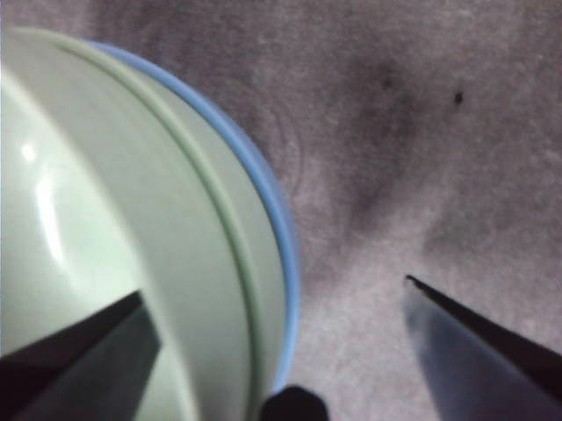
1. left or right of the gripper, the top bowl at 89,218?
left
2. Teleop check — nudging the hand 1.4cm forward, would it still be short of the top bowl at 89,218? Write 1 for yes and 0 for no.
1
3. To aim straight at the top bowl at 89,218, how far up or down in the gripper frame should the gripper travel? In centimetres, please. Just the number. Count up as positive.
1.1
